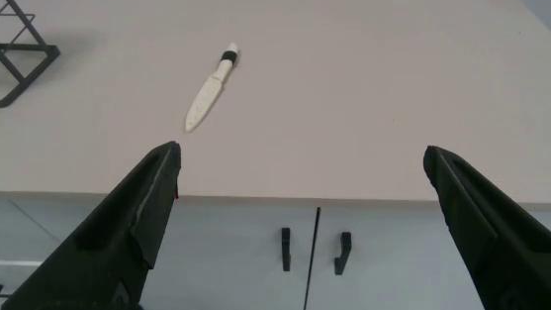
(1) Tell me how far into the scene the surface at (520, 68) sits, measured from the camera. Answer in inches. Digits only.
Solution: 20.6
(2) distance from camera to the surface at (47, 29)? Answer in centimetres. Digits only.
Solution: 63.1
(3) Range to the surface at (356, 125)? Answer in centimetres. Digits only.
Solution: 45.4
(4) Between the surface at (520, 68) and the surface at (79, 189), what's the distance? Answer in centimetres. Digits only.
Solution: 67.9
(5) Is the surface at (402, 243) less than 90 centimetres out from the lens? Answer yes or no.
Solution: yes
